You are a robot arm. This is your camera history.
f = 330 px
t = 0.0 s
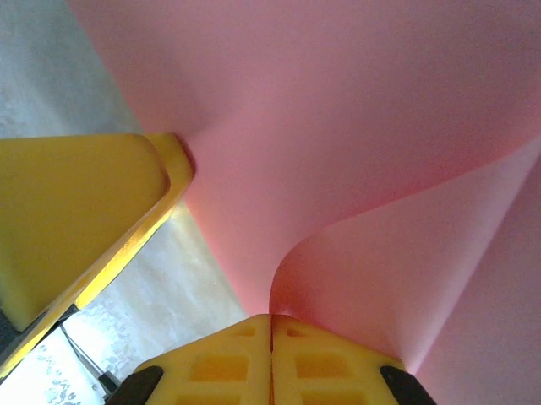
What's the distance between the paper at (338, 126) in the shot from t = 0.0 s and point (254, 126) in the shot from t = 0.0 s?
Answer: 22 millimetres
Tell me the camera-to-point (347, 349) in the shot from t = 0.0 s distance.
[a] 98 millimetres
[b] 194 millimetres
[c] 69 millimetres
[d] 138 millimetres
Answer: c
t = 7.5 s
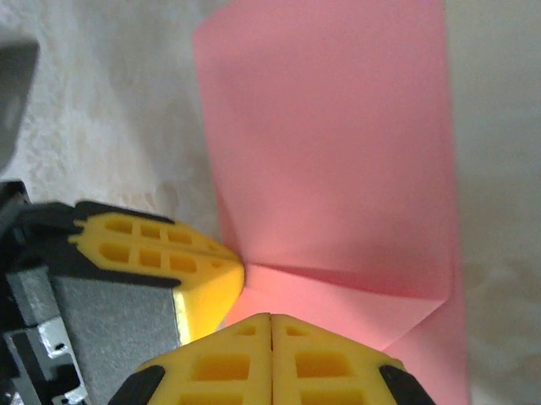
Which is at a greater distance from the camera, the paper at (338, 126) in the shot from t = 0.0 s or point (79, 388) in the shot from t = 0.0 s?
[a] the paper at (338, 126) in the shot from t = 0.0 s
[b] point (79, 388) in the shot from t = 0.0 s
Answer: b
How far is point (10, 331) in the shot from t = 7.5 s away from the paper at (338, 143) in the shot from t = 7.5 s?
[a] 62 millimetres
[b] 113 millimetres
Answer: b
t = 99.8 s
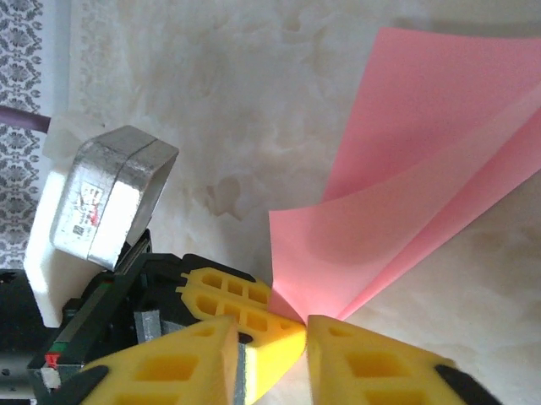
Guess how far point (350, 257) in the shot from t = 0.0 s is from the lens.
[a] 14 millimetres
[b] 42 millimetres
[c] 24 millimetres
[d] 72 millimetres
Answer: d
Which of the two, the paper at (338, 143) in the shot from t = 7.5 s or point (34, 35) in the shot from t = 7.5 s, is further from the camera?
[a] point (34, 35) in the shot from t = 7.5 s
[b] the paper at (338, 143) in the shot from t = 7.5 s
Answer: a
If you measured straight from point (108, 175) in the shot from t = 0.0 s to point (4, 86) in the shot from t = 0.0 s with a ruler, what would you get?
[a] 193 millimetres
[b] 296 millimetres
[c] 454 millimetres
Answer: a
